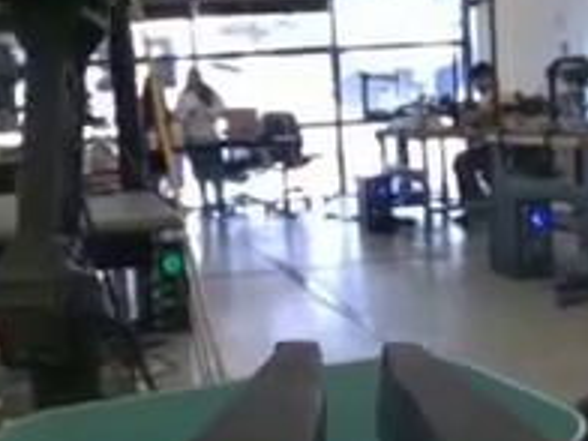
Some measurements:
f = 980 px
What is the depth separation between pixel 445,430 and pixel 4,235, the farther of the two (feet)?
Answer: 3.7 ft.
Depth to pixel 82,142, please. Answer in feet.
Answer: 2.6 ft.
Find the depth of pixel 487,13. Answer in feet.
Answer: 18.0 ft.
